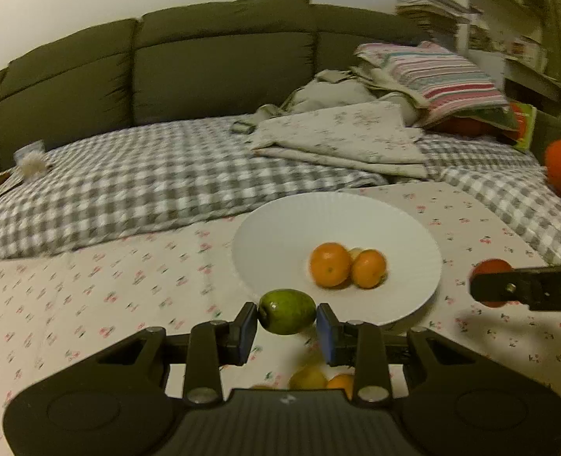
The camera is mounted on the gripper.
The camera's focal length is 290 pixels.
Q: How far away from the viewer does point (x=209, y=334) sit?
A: 9.1 centimeters.
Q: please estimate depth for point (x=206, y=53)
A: 76.3 centimeters.
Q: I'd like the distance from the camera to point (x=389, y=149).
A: 49.7 centimeters.
